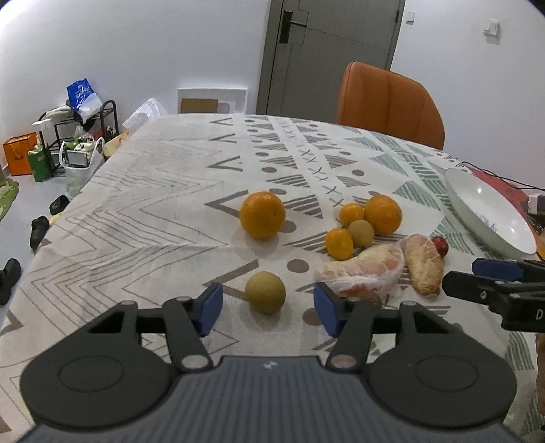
What's the camera depth reading for the surface at (x=249, y=204)? Reply in plain English.

Close to 20.5 centimeters.

Which has the larger depth value, the surface at (x=231, y=260) or the yellow-green fruit at (x=266, y=295)? Reply in plain English.

Probably the surface at (x=231, y=260).

Does the camera see the patterned tablecloth at (x=164, y=191) at a greater distance than the surface at (x=182, y=415)?

yes

Tell me the distance from the viewpoint to the surface at (x=228, y=221). Reply in plain English.

I'd say 22.6 centimeters.

I want to know how far the surface at (x=476, y=130) is from the camera. Reply in plain English.

Depth: 81.1 centimeters.

